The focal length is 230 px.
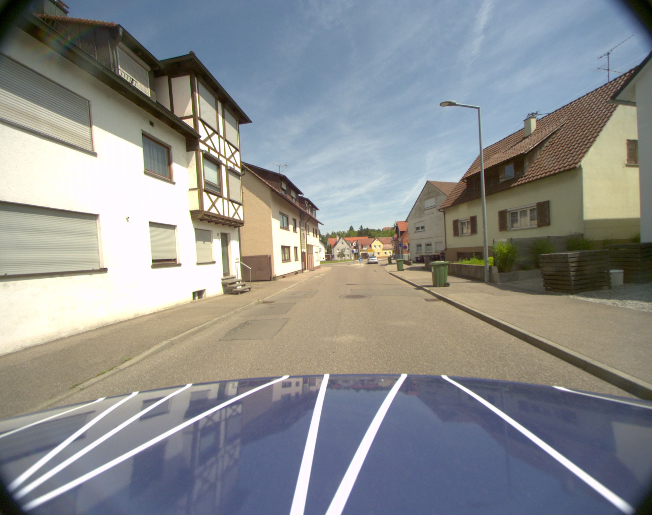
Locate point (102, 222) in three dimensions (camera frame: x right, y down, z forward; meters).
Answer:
(-5.75, -0.95, 5.85)

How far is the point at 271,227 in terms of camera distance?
16691 millimetres

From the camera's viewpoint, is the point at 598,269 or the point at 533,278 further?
the point at 533,278

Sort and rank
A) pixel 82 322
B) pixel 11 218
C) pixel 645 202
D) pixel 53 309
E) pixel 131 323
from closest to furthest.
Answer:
pixel 11 218 < pixel 53 309 < pixel 82 322 < pixel 131 323 < pixel 645 202

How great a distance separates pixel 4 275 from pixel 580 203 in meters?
19.4

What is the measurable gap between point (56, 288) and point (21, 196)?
6.28ft

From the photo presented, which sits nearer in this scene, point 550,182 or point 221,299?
point 221,299

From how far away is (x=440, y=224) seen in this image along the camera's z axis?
28.7m

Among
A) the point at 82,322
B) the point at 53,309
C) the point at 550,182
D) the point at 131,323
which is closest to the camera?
the point at 53,309

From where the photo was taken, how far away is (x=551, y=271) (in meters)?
6.92

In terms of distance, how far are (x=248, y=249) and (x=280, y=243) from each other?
2.39 m

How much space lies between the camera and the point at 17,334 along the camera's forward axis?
14.3 ft

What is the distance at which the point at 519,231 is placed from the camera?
1366 centimetres

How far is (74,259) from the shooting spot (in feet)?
17.5

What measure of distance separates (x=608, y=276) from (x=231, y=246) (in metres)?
13.9

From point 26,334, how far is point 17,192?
2.76 m

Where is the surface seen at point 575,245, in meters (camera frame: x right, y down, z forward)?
(11.38, -0.66, 10.50)

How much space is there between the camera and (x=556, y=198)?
11.7 metres

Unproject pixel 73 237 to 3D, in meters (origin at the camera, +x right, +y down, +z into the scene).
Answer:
(-5.89, -0.53, 5.32)

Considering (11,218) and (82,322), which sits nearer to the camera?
(11,218)

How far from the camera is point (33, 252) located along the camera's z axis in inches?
184

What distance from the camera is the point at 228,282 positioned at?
11.0 m

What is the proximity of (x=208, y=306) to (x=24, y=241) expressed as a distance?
188 inches
